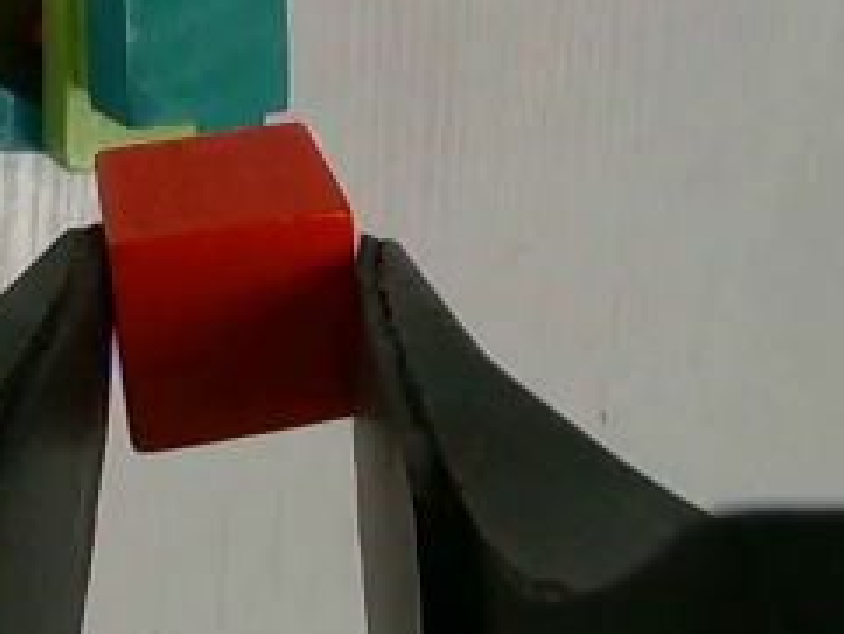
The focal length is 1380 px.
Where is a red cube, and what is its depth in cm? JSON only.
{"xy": [229, 222], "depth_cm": 13.9}
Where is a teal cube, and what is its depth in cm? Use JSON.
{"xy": [180, 19], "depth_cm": 20.2}
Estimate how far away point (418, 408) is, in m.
0.096
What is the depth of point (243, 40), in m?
0.206
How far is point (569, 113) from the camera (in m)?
0.342
